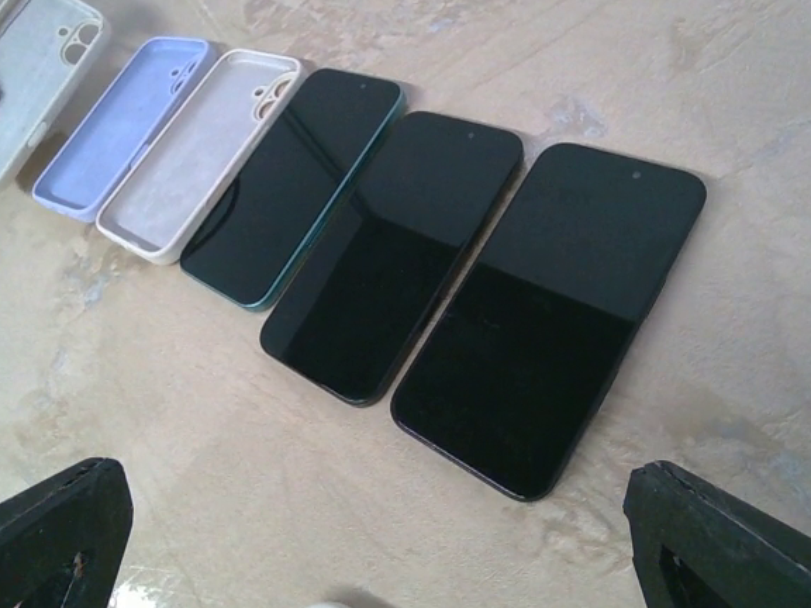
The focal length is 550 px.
Estimate the distance that separates the dark phone located at 247,248 and the phone case located at 37,49. Report lengths in inches.
=> About 10.1 inches, straight-line.
how long the dark phone located at 247,248 is in inches?
=> Roughly 5.7 inches.
Looking at this photo, what's the depth of the white case located at 162,201 in inches?
=> Close to 13.1 inches.
Where along the depth axis is the phone case located at 37,49, counting from the camera in inches?
=> That's 15.5 inches.
